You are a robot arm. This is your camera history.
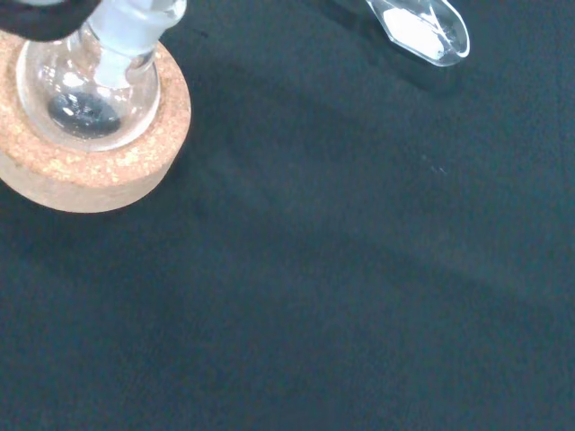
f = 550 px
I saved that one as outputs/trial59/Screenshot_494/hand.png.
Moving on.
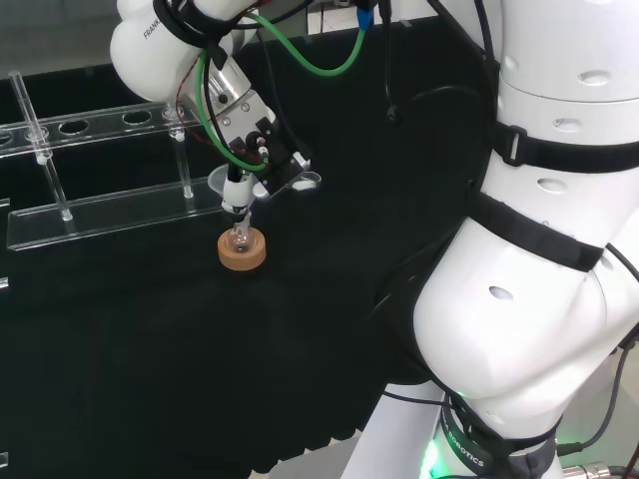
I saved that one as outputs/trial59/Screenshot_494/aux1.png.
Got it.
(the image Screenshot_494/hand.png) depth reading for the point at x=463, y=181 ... 32 centimetres
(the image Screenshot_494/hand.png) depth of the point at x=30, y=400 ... 19 centimetres
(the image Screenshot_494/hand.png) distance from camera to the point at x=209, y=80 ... 27 centimetres
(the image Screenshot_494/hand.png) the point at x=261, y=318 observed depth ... 24 centimetres
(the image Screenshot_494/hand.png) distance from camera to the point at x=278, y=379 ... 24 centimetres
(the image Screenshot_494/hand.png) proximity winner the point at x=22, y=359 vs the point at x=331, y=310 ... The point at x=22, y=359
